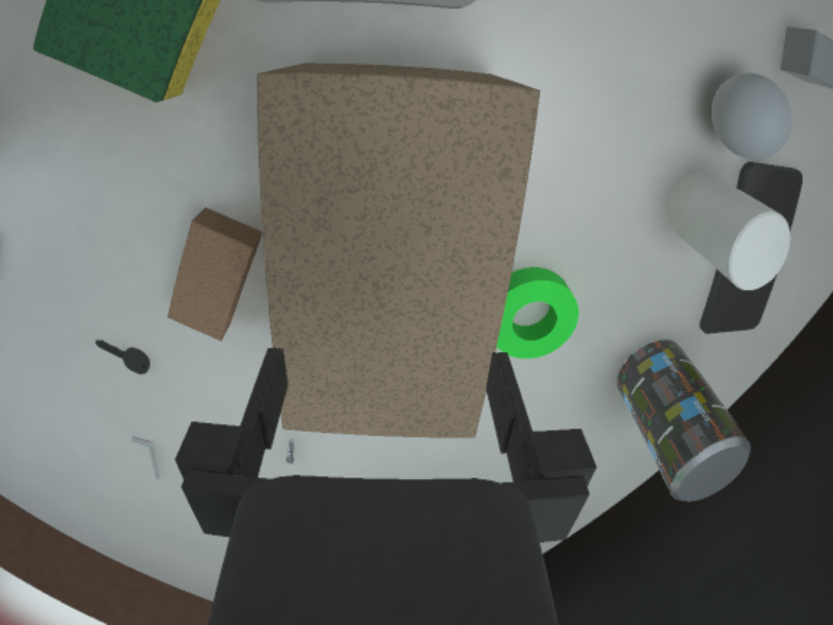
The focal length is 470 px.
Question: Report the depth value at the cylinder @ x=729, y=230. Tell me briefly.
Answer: Approximately 22.1 centimeters.

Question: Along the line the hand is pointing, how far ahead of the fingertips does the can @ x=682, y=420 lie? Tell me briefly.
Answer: About 8.0 centimeters along the axis.

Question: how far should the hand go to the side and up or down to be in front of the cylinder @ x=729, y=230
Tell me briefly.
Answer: Jog 19.4 centimeters right and 1.1 centimeters up.

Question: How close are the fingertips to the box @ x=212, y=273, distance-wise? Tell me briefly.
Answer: 18.7 centimeters away.

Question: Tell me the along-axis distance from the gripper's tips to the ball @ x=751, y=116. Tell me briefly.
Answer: Looks like 11.7 centimeters.

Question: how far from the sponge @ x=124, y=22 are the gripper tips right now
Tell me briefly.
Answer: Close to 23.2 centimeters.

